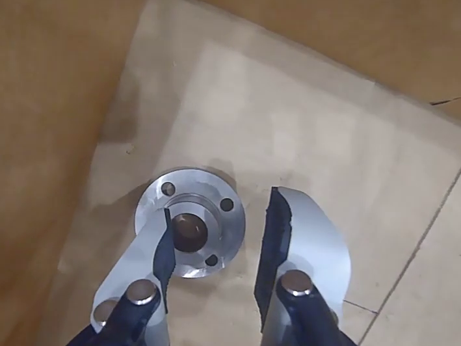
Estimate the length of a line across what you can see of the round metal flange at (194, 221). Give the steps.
True size: about 5.5 cm
Endpoints: (155, 180), (231, 260)
Apparent size = sqrt((231 - 155)^2 + (260 - 180)^2) = 110 px
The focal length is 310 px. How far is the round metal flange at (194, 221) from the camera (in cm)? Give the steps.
Depth = focal length * true size / apparent size = 310 * 5.5 / 110 = 15.5 cm
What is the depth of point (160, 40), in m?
0.148
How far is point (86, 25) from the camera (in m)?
0.105
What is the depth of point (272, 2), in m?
0.121
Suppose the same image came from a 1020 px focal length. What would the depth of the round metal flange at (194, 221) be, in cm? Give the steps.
Depth = focal length * true size / apparent size = 1020 * 5.5 / 110 = 51.0 cm
